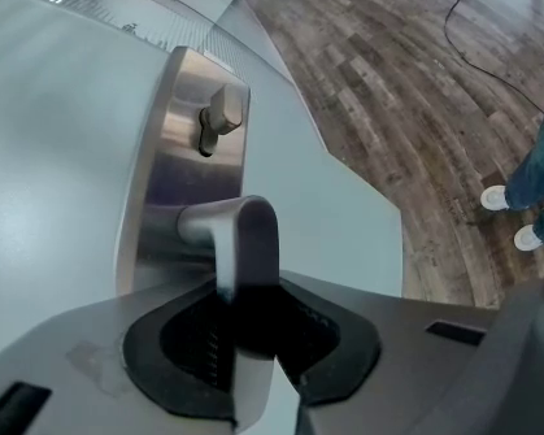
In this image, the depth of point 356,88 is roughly 1037 mm.
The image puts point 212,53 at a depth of 647 mm.
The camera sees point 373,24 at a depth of 923 mm.
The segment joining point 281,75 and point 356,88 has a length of 547 mm.
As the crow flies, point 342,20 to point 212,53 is 1289 mm.
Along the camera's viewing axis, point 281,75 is 1195 mm out.
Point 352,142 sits 1052 mm from the camera.
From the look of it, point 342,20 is 1075 mm from the camera.
